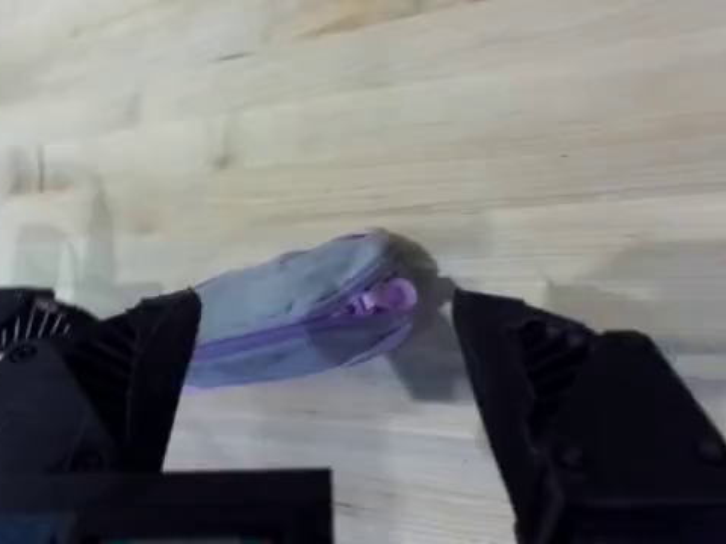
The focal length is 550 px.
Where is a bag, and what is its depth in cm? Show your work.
Pixel: (307, 312)
Edge pixels: (278, 259), (312, 372)
Size in pixels = √((312 − 278)² + (372 − 259)²) = 118 px
Physical size ≈ 7.2 cm
Distance from the camera = focal length × physical size / size in pixels = 550 × 7.2 / 118 = 33.6 cm
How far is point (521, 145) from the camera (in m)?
0.347
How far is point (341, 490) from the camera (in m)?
0.381
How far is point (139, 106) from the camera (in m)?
0.470
